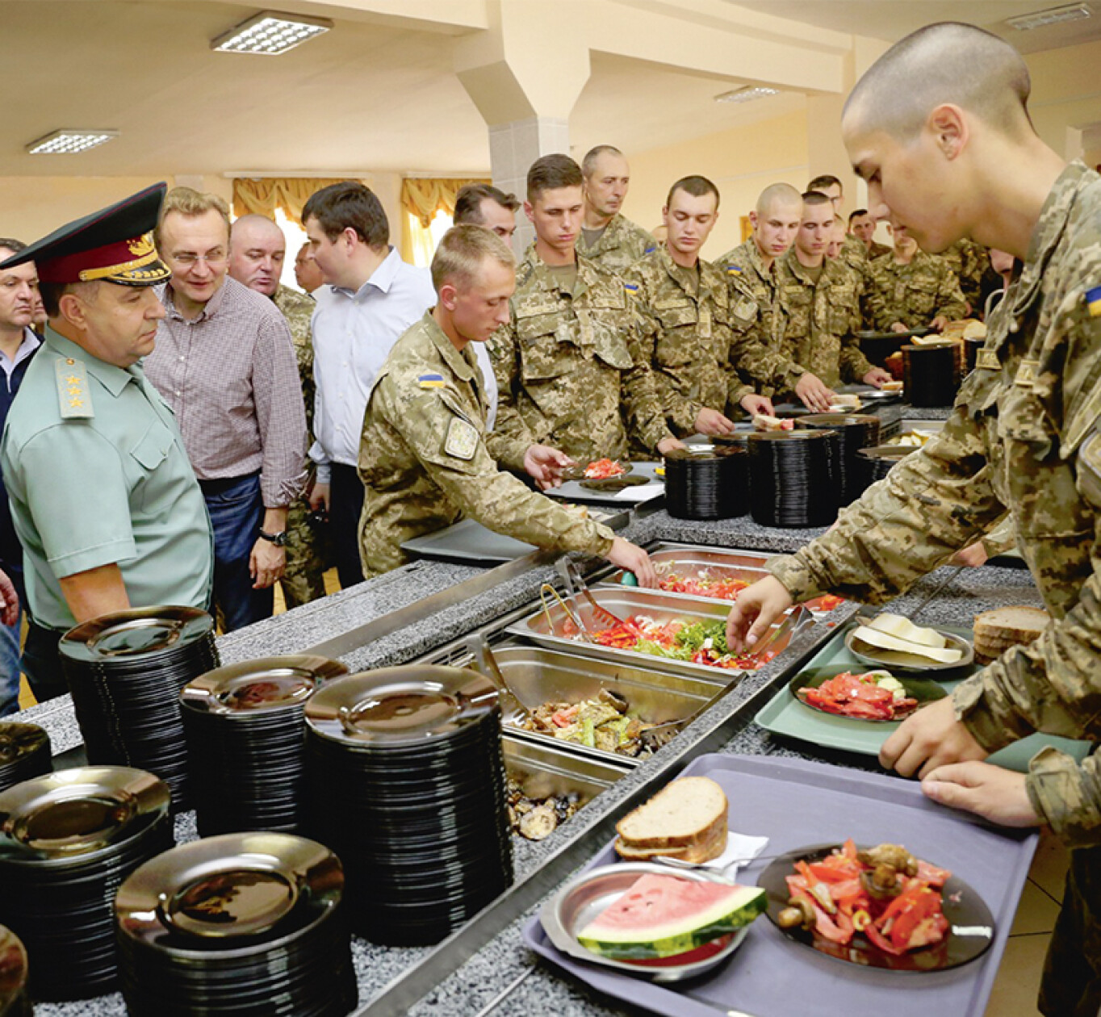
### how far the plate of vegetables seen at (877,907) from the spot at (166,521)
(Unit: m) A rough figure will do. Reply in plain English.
Between the plate of vegetables seen at (877,907) and the spot at (166,521), the distance is 1.3m.

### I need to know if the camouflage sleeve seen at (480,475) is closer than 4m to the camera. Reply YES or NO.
YES

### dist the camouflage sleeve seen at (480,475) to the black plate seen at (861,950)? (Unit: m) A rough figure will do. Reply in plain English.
The camouflage sleeve seen at (480,475) and the black plate seen at (861,950) sit about 1.3m from each other.

